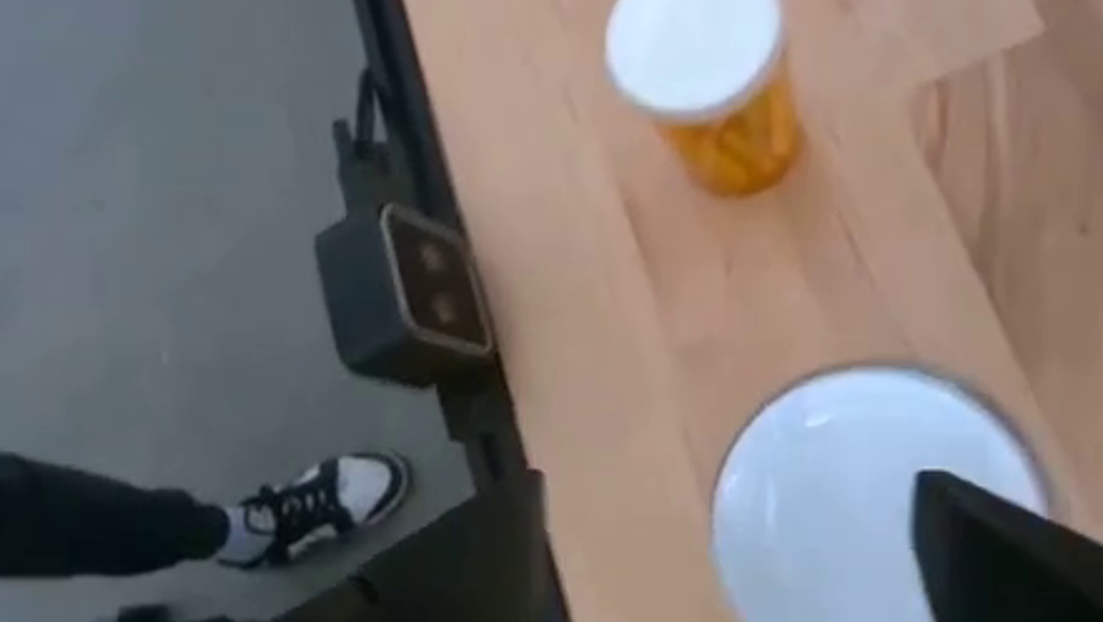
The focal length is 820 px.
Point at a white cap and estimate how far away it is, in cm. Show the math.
Location: (698, 13)
Endpoints: (607, 33), (780, 33)
Size in pixels = 780 − 607 = 173 px
Actual size ≈ 4.4 cm
Depth = focal length × actual size ÷ size in pixels = 820 × 4.4 ÷ 173 = 20.9 cm
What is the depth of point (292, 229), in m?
1.38
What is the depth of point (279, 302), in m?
1.35
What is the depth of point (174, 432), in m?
1.37
